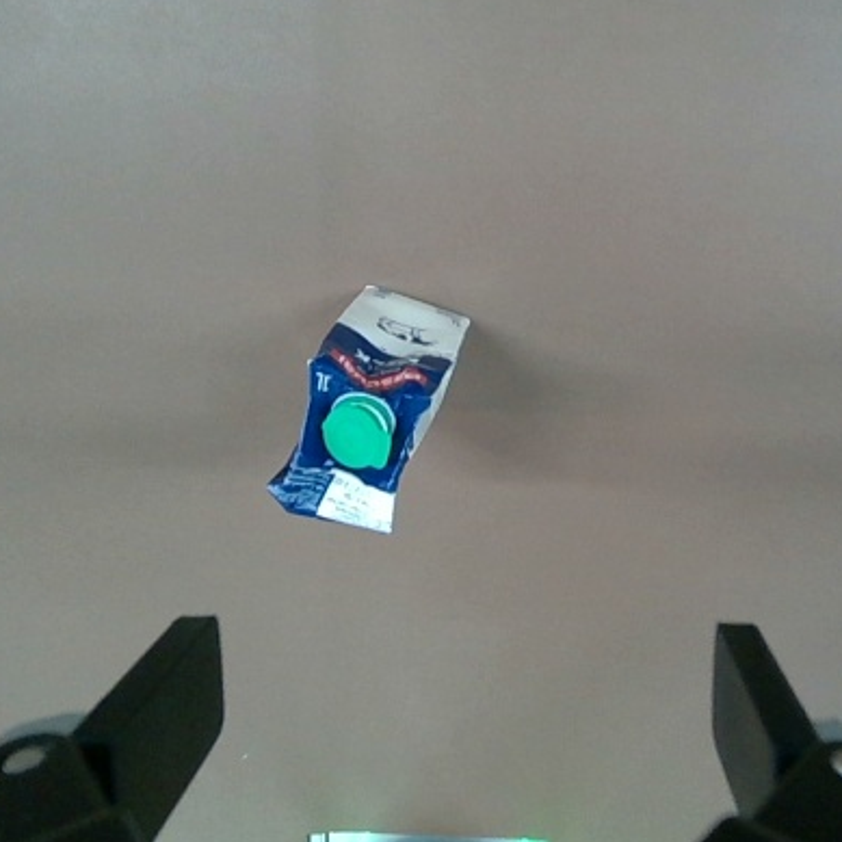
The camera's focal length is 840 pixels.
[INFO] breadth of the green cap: 0.034 metres.
